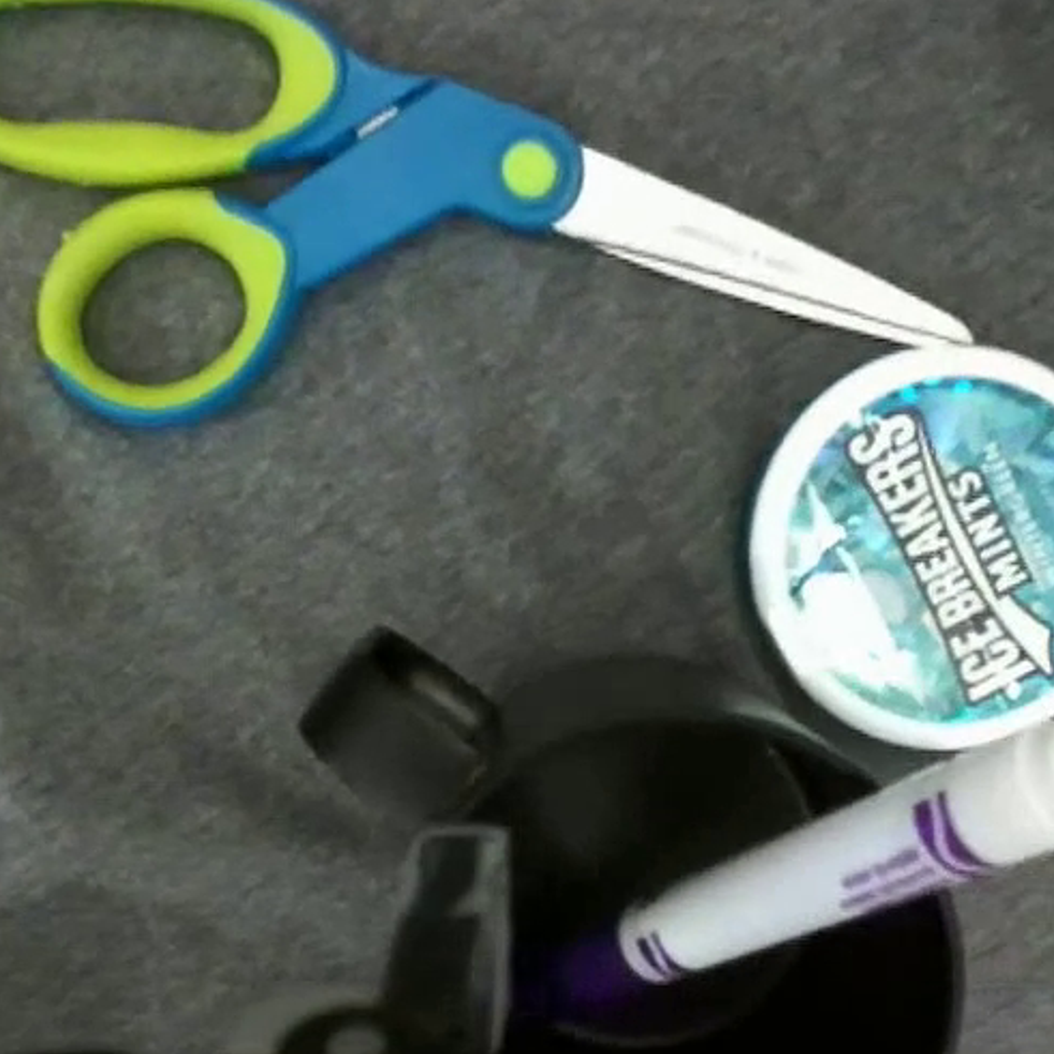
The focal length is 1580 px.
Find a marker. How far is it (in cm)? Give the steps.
Pixel: (859, 864)
Opposite edges: (816, 819), (854, 920)
Span in the image = √((854 - 816)² + (920 - 819)²) = 108 px
Actual span ≈ 1.4 cm
Distance = focal length × actual span / span in the image = 1580 × 1.4 / 108 = 20.5 cm
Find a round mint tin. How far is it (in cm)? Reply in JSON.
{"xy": [945, 550], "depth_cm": 30.6}
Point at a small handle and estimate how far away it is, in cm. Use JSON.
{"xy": [404, 718], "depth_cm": 23.6}
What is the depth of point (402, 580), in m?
0.317
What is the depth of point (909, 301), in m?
0.312
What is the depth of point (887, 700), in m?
0.310
